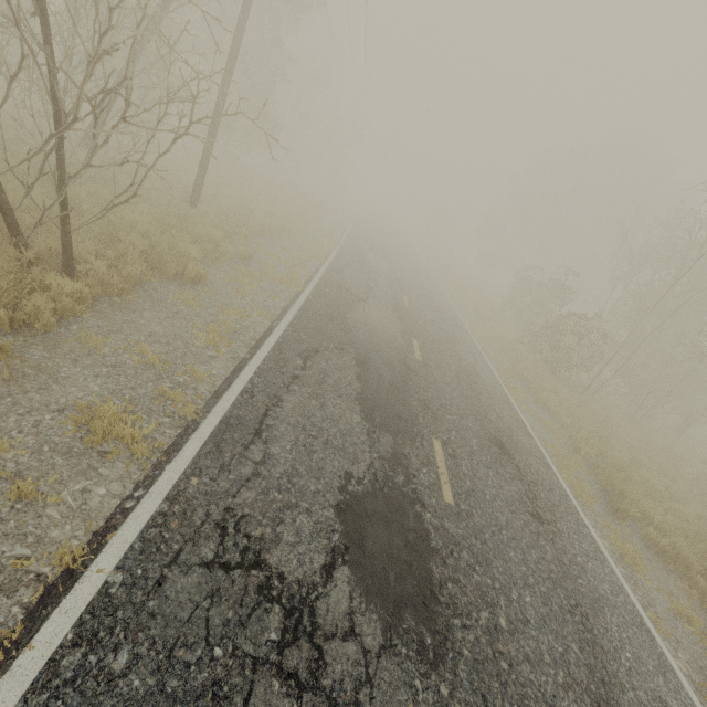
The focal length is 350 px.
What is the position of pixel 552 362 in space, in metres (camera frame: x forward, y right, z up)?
(17.47, 9.85, -0.46)

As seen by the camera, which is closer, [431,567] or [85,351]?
[431,567]

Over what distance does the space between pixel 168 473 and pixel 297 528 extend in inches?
59.2

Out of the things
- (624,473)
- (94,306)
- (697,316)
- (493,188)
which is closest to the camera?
(94,306)

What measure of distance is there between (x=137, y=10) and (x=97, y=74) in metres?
8.64

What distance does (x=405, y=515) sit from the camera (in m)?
4.72

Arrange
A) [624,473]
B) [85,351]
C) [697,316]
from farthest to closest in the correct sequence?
[697,316]
[624,473]
[85,351]

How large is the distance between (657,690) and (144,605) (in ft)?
20.0

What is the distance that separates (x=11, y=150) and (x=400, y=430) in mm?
11283

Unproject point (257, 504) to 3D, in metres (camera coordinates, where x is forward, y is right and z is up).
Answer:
(3.89, -1.05, -1.66)

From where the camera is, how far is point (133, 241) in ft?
22.9

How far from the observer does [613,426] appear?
13.8 metres

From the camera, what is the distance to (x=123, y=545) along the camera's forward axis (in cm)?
303

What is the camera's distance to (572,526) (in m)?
6.65

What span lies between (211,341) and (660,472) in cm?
1517

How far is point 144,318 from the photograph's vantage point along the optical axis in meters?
6.00

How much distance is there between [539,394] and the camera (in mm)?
12891

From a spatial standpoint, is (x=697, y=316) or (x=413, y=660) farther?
(x=697, y=316)

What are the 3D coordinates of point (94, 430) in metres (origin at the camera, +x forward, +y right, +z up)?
(3.85, -2.82, -0.84)

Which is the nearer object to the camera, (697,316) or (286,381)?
(286,381)

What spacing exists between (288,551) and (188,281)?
617 cm

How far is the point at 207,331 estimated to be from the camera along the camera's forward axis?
6570 mm

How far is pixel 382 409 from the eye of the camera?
22.1ft
